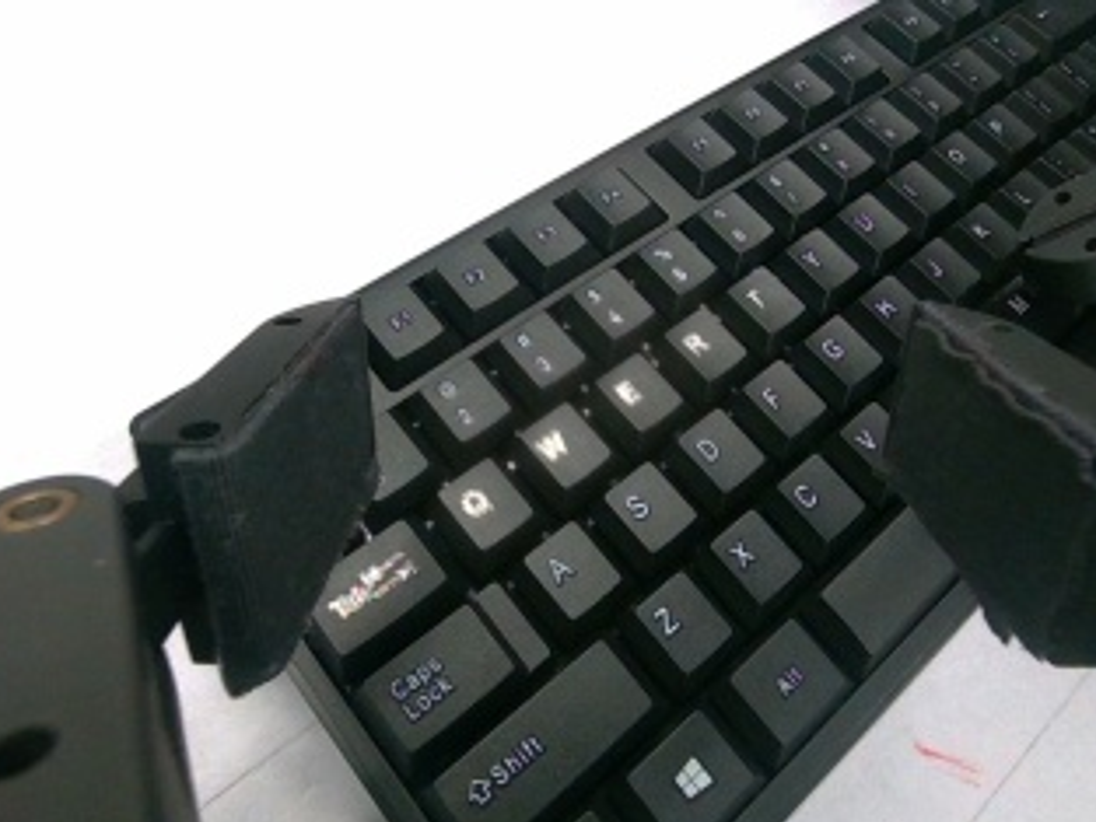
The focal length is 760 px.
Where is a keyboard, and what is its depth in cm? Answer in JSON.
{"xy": [646, 596], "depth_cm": 13.5}
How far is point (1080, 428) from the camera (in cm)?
7.5
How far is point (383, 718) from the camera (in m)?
0.120
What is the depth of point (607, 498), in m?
0.140
